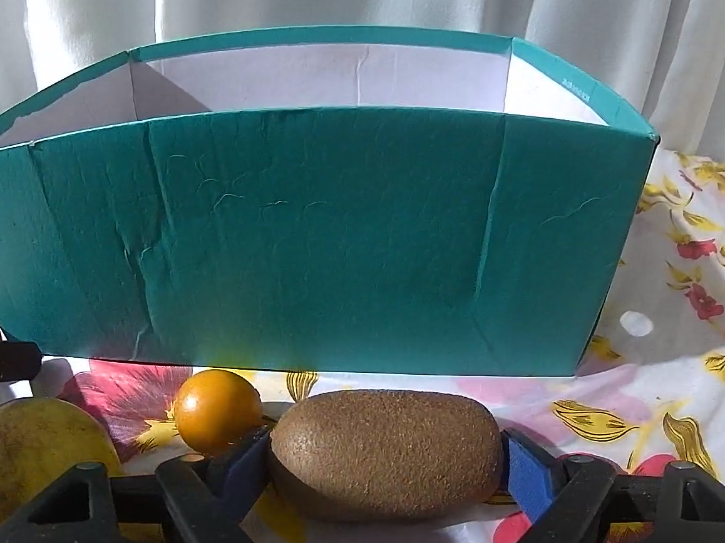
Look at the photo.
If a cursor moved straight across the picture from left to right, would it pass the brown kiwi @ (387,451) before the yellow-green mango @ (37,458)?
No.
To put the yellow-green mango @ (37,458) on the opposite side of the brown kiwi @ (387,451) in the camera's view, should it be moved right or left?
Right.
